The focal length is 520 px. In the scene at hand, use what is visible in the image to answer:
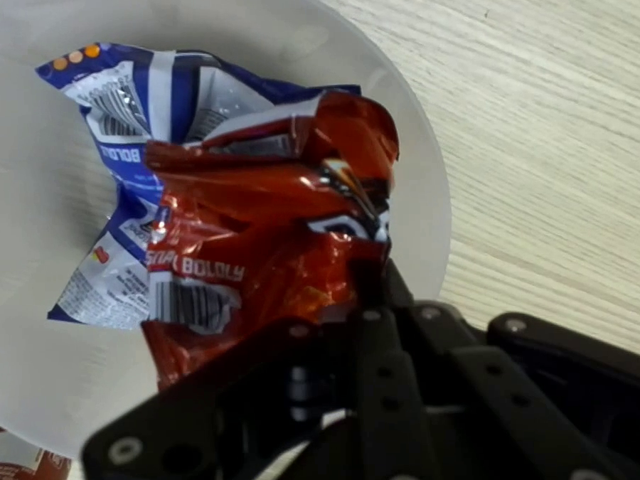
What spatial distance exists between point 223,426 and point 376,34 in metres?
0.205

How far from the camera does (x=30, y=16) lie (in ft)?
0.493

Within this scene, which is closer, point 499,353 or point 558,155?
point 499,353

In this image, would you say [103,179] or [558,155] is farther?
[558,155]

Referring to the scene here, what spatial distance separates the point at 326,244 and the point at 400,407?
2.76 inches

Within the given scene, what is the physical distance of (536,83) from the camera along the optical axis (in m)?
0.272

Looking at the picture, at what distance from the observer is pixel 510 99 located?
0.273 metres

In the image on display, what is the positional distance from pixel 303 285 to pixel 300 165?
34 mm

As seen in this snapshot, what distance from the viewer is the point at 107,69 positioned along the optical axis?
0.190m

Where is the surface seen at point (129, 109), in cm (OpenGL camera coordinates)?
(-7.4, 5.0, -19.4)

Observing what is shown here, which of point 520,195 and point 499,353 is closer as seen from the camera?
point 499,353

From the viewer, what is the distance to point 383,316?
122 mm

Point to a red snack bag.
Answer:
(272, 271)

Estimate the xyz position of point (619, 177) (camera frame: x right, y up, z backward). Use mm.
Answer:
(165, 35, -302)

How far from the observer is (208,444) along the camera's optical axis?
0.280 feet

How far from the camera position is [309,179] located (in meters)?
0.147

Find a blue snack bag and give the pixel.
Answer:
[137, 175]

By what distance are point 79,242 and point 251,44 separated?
0.133 meters

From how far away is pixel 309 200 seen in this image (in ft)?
0.486
